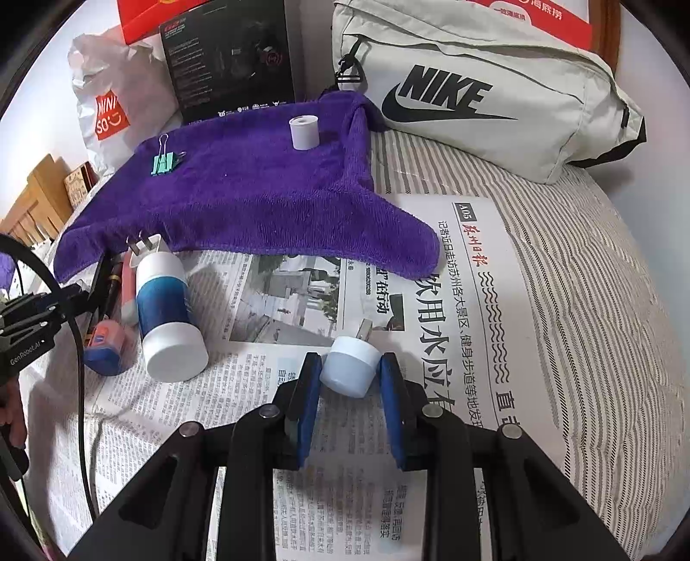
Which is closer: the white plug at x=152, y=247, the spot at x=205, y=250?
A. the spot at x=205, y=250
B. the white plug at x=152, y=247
B.
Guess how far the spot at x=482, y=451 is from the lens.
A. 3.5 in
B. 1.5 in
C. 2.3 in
C.
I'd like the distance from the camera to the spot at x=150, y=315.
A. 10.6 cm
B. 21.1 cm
A.
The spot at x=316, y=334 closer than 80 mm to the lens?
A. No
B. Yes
A.
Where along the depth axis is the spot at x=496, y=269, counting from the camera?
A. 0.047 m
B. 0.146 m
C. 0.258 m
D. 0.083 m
B.
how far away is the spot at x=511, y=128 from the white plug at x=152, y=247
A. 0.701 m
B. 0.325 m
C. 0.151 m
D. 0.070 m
B.
